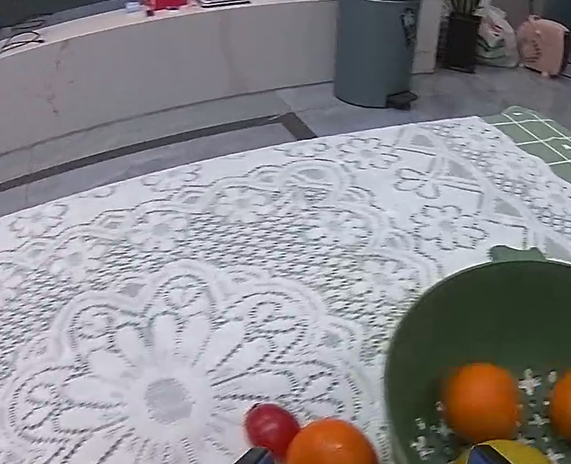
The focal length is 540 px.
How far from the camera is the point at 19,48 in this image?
1.443 meters

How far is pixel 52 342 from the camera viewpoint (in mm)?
366

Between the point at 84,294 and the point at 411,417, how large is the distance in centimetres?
26.8

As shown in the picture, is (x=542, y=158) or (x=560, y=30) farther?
(x=560, y=30)

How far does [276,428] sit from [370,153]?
0.359 meters

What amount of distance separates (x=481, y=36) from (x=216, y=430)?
2.076m

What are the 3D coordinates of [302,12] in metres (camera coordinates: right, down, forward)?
(0.033, -0.719, 1.667)

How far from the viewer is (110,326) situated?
0.374 meters

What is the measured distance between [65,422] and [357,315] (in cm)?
21.1

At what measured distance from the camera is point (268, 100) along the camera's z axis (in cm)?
174.3

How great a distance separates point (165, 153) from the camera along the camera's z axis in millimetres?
1479

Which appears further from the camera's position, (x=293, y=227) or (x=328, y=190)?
(x=328, y=190)

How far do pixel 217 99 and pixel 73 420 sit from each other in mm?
1542

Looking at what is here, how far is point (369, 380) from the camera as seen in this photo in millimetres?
329

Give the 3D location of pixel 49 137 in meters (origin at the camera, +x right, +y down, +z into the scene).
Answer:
(-0.748, -0.318, 1.587)

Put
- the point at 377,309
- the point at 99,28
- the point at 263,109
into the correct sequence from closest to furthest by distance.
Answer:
the point at 377,309 → the point at 99,28 → the point at 263,109

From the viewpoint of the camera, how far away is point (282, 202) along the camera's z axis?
0.493 metres

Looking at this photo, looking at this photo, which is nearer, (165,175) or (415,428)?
(415,428)

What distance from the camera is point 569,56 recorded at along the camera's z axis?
2.226m

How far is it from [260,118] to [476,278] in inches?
55.23

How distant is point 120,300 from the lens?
395 mm

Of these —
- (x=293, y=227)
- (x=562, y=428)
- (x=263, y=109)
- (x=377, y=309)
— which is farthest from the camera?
(x=263, y=109)

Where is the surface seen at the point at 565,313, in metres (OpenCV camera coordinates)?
(0.169, 0.045, 0.296)
